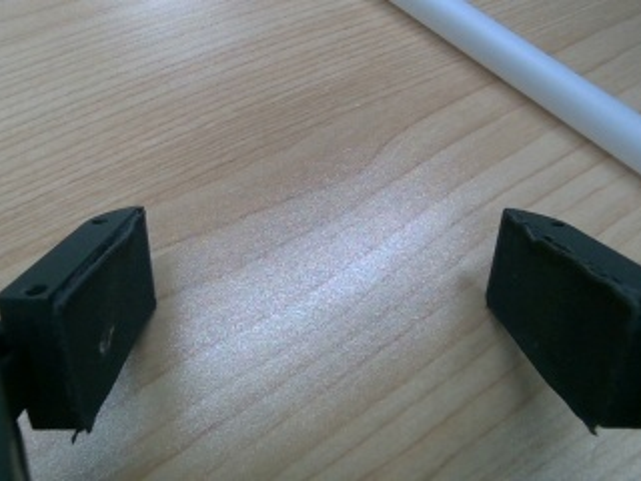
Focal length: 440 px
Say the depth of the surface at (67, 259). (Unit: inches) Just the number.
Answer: 2.6
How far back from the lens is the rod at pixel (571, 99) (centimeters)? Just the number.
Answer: 12.8
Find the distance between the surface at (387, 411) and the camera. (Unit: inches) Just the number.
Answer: 3.7
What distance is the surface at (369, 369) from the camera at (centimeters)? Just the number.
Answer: 9.7
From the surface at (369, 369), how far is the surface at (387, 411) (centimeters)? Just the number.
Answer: 0.9
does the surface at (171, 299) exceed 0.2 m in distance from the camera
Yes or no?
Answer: No
